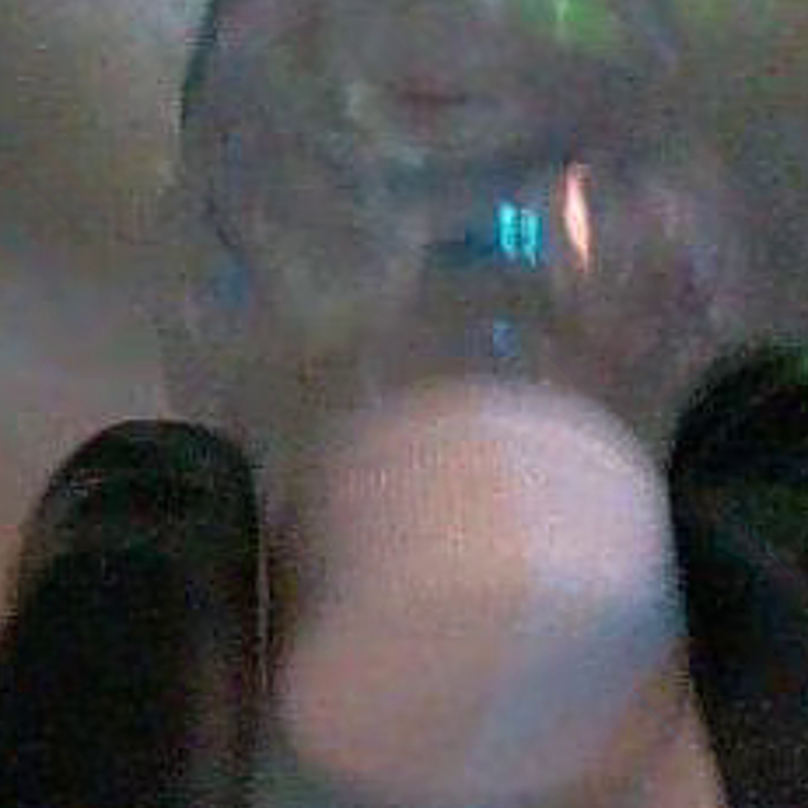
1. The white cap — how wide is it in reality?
0.024 metres.
